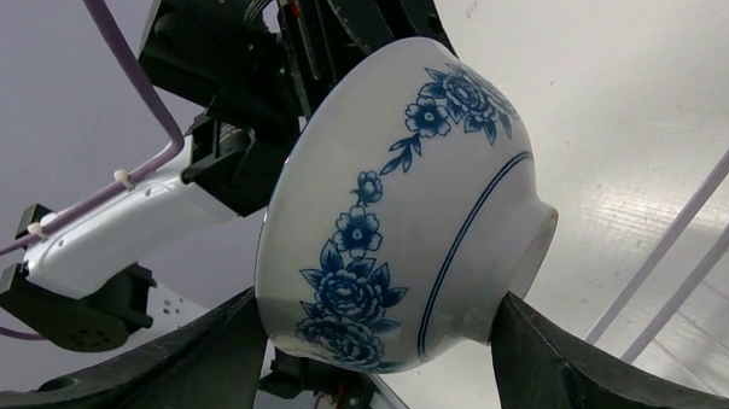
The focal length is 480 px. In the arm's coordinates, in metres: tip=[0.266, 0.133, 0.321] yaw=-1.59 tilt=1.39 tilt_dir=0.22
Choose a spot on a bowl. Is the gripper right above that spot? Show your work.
Bowl: at (406, 221)
Where the gripper would land: (378, 297)
Gap right in the picture ≈ 0.035 m
Gap up in the picture ≈ 0.009 m
Picture right, in the arm's axes = (cos(yaw), sin(yaw)) = (cos(-1.59), sin(-1.59)) = (-0.019, -1.000)
Picture up, in the arm's axes = (-sin(yaw), cos(yaw)) = (1.000, -0.019)
Move = gap right × picture right + gap up × picture up = 0.035 × (-0.019, -1.000) + 0.009 × (1.000, -0.019) = (0.008, -0.035) m
Goal = tip + move = (0.266, 0.133) + (0.008, -0.035) = (0.274, 0.098) m
Length of the move = √(0.008² + (-0.035)²) = 0.036 m
Lined up (within 0.02 m)? 0.036 ≥ 0.02, so no
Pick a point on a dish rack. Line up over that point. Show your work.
Dish rack: at (704, 337)
Where the gripper would land: (378, 297)
Gap right in the picture ≈ -0.027 m (measured parallel to the ground, though from here the point appears right of the landing spot)
Gap up in the picture ≈ 0.028 m (measured parallel to the ground, though from here the point appears below the landing spot)
Picture right, in the arm's axes = (cos(yaw), sin(yaw)) = (cos(-1.59), sin(-1.59)) = (-0.019, -1.000)
Picture up, in the arm's axes = (-sin(yaw), cos(yaw)) = (1.000, -0.019)
Move = gap right × picture right + gap up × picture up = -0.027 × (-0.019, -1.000) + 0.028 × (1.000, -0.019) = (0.029, 0.026) m
Goal = tip + move = (0.266, 0.133) + (0.029, 0.026) = (0.295, 0.159) m
Length of the move = √(0.029² + 0.026²) = 0.039 m
Lined up to begin with (within 0.02 m)? 0.039 ≥ 0.02, so no
